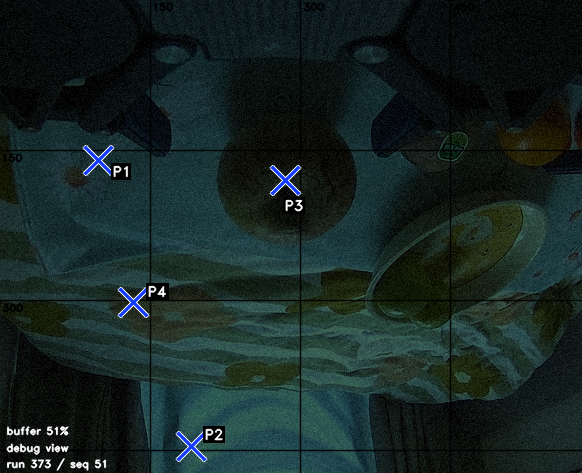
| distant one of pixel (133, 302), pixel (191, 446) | pixel (191, 446) |
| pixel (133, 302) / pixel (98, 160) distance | 21 inches |
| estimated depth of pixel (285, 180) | 6 inches |
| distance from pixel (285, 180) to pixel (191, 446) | 57 inches |
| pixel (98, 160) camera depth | 7 inches |
